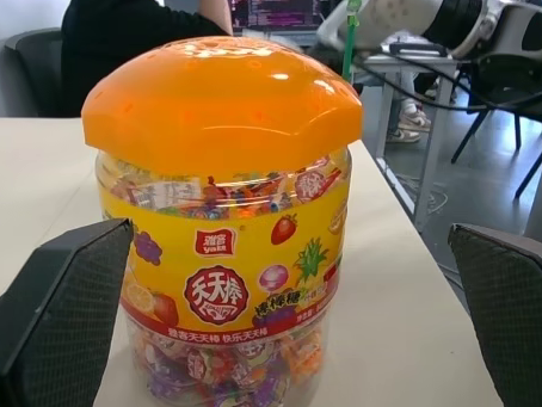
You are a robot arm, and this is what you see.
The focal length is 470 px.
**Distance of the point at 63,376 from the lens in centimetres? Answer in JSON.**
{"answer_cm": 6.6}

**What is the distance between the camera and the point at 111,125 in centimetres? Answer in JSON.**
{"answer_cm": 19.6}

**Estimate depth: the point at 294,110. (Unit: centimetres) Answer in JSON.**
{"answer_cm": 18.7}

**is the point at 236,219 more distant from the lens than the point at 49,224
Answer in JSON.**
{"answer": false}

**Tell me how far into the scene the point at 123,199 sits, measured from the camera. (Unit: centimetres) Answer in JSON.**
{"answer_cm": 19.9}

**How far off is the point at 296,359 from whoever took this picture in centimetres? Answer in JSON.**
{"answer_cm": 25.3}

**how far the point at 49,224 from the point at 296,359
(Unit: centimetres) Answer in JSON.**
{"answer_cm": 35.2}

